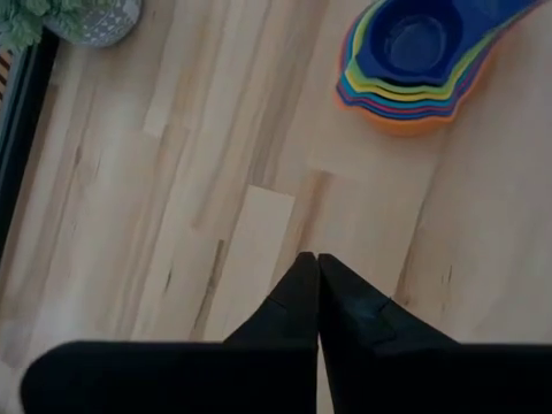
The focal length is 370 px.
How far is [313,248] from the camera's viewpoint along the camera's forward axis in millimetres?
289

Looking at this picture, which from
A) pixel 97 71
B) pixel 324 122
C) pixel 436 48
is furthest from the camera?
pixel 97 71

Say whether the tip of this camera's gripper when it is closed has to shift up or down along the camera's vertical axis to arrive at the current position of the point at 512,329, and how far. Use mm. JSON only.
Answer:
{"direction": "down", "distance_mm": 61}

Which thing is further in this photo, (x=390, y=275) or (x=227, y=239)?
(x=227, y=239)

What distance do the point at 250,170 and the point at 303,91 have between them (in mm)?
77

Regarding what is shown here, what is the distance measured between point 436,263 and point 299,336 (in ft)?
0.74

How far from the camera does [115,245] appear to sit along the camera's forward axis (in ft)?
1.16

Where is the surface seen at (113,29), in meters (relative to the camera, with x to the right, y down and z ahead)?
(-0.145, -0.158, 0.336)

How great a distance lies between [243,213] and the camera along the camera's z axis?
0.31m

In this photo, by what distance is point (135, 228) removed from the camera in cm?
34.6

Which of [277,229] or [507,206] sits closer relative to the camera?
[507,206]

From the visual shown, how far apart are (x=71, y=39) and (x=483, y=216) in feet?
1.19

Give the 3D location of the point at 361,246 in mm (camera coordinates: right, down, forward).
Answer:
(64, 30, 276)

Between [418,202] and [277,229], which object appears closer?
[418,202]

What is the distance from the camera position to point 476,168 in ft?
0.83

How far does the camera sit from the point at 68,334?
14.36 inches

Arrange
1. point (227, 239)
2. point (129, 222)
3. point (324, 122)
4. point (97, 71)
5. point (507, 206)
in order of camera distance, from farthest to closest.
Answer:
point (97, 71), point (129, 222), point (227, 239), point (324, 122), point (507, 206)

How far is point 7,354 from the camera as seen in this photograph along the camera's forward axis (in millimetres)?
390

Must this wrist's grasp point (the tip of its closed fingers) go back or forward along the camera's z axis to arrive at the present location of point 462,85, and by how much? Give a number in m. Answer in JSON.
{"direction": "forward", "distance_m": 0.095}

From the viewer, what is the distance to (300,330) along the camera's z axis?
0.06m

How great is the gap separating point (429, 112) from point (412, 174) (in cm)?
6.5

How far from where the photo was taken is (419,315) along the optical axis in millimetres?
260

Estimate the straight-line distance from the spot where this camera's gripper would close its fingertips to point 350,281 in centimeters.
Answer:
2.3

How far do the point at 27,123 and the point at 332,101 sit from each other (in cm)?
31.5

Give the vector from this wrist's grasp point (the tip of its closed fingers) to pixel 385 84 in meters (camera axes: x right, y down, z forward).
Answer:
(0.049, -0.090, 0.102)

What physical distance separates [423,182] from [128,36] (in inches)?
12.02

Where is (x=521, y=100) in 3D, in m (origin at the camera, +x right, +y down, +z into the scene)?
(0.168, -0.072, 0.246)
